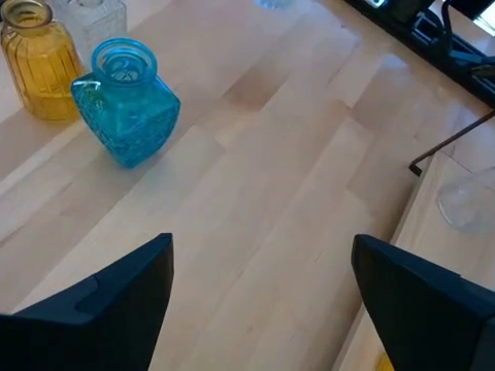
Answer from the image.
Operator: Does nudging the amber vase at <38, 62> on its right side, as the camera sees it, move it closer or farther, relative to the shelf rail at <457, 134>?
Robot: farther
Operator: If the gripper ignored the item closer to the image's top edge, which of the shelf rail at <457, 134> or the amber vase at <38, 62> would it pick?
Robot: the shelf rail
Operator: Tap the shelf rail at <457, 134> on its side farthest from the amber vase at <38, 62>. Does it scoot right or left as the camera sees it?
Robot: left
